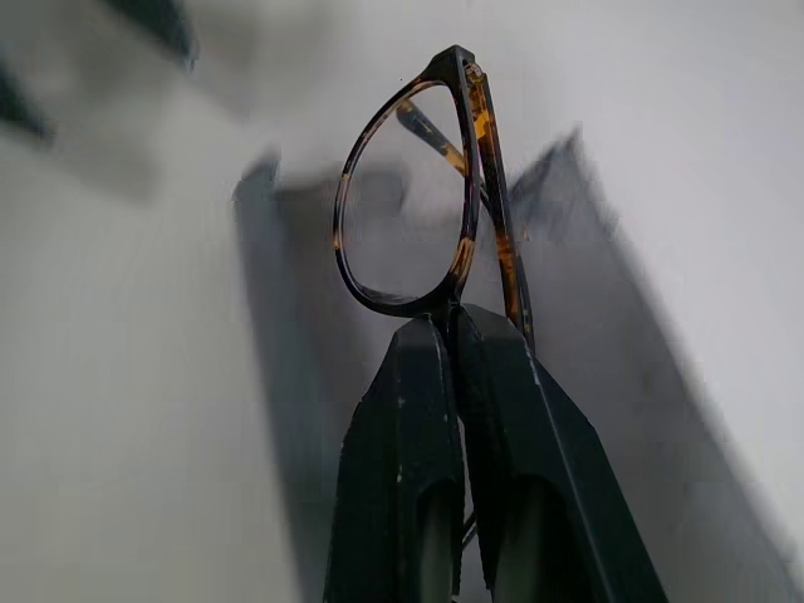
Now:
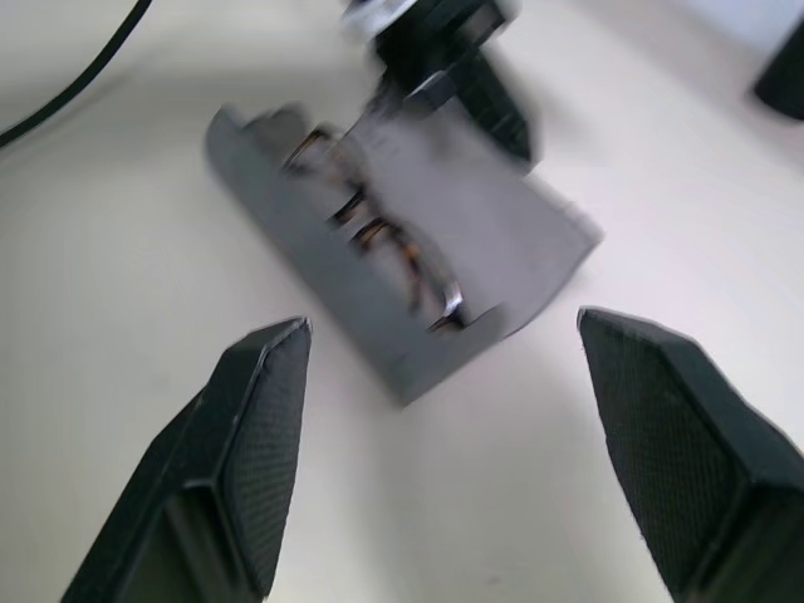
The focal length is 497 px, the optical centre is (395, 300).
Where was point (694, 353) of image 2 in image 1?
on the gripper
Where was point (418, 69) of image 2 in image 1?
moved
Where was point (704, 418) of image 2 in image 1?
on the gripper
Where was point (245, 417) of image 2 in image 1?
on the gripper
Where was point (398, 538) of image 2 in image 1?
out of view
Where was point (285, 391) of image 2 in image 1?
on the gripper
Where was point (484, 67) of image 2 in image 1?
moved
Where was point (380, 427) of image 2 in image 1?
out of view
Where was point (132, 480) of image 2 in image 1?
on the gripper
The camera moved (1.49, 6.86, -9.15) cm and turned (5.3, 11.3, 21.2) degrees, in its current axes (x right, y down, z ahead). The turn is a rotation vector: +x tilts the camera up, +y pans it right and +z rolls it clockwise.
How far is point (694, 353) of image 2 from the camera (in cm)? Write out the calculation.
Same point in image 1: it moves with the camera, so can't triangulate
Depth by eye ≈ 7.3 cm
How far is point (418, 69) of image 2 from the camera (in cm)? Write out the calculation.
Same point in image 1: it moved, so can't triangulate
Depth by eye ≈ 22.2 cm
